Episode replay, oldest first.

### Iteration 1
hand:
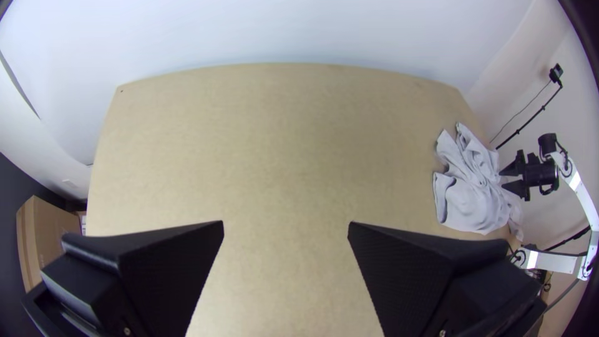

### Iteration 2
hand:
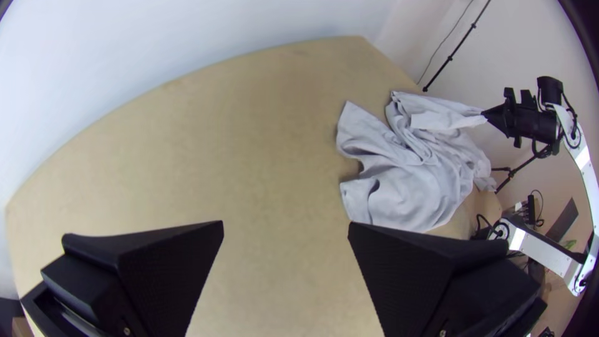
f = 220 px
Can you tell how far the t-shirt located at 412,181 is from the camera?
about 14.3 inches
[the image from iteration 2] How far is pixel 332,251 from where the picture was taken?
about 11.4 inches
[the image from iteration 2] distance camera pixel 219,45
about 15.9 inches
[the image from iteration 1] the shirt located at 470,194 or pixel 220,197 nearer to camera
pixel 220,197
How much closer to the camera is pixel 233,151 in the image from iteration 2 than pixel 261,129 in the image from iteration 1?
3.0 inches
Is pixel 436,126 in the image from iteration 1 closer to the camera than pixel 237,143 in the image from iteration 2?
no
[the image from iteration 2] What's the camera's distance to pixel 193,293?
about 2.8 inches
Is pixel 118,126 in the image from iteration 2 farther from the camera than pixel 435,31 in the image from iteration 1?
no
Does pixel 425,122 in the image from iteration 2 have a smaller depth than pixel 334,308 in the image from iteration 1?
no
